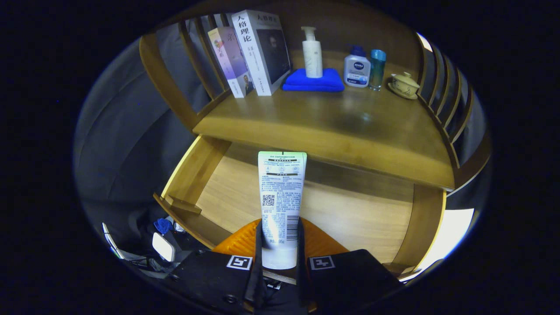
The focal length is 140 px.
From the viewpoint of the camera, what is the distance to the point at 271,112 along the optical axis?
24.8 cm

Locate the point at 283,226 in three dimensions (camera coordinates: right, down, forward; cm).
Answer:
(0.0, 6.4, 11.5)

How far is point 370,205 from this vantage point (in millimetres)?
235

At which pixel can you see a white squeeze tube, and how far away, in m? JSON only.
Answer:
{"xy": [281, 197], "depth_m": 0.120}

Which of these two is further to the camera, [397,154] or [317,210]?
[317,210]

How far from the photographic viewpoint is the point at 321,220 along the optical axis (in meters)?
0.24

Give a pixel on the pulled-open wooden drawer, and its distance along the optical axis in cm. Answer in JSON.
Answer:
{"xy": [358, 215], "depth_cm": 23.2}

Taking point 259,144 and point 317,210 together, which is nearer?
point 259,144

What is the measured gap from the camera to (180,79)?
47.7cm

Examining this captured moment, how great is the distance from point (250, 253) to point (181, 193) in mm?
270

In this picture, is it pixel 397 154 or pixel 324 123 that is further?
pixel 324 123

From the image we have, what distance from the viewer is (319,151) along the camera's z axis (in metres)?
0.18

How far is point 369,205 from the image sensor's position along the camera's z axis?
23.6 cm

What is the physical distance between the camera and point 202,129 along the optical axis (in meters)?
0.26

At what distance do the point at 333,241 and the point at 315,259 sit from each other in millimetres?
33

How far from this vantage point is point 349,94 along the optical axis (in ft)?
0.83

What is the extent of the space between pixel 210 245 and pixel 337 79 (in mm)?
435

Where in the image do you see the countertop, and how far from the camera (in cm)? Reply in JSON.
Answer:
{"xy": [332, 123], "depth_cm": 21.0}

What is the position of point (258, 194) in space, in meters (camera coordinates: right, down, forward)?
(-0.054, 0.077, 0.298)

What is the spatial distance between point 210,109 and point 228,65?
13.2 centimetres
